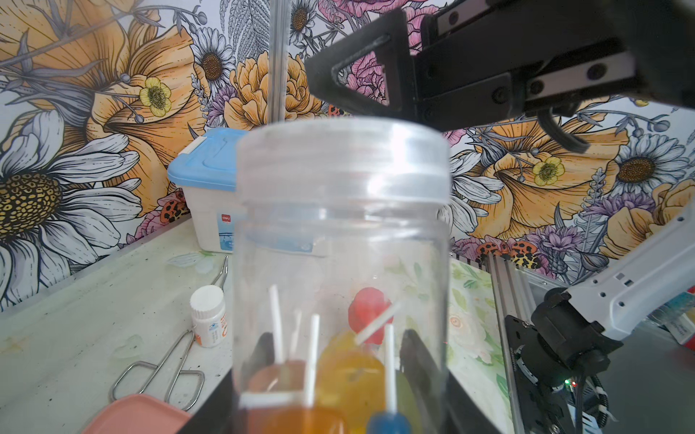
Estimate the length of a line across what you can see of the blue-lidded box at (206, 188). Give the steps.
Real size ≈ 24.0 cm
Opposite edges: (205, 249), (207, 131)
Size in pixels = sqrt((207 - 205)^2 + (249 - 131)^2) = 118 px
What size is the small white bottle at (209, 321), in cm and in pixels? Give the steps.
Real size ≈ 9.2 cm
Opposite edges: (205, 285), (213, 346)
Size in pixels = sqrt((213 - 205)^2 + (346 - 285)^2) = 62 px
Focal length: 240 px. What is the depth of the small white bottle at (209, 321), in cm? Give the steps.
Depth = focal length * real size / size in pixels = 240 * 9.2 / 62 = 35.6 cm
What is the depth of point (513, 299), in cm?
56.2
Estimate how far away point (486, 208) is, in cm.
65.6
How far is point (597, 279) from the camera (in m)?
0.339
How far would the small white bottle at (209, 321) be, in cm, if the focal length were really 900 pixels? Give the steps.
Depth = focal length * real size / size in pixels = 900 * 9.2 / 62 = 133.5 cm
